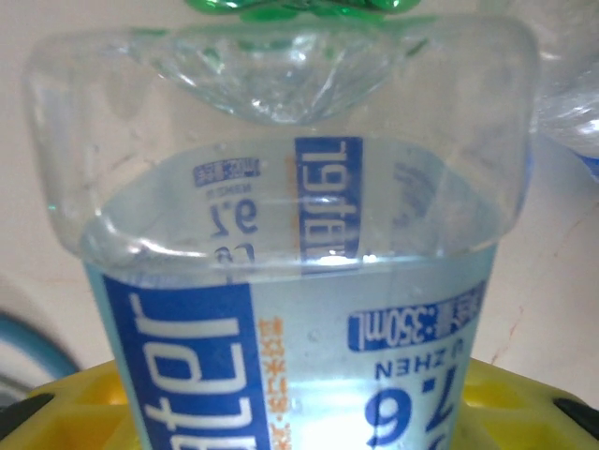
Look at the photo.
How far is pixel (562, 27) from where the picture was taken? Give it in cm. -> It's about 10.9 centimeters away.
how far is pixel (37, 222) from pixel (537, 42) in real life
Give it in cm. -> ~19.2 centimeters
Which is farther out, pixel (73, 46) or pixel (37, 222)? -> I think pixel (37, 222).
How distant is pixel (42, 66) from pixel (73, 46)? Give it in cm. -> 1.4 centimeters or so.
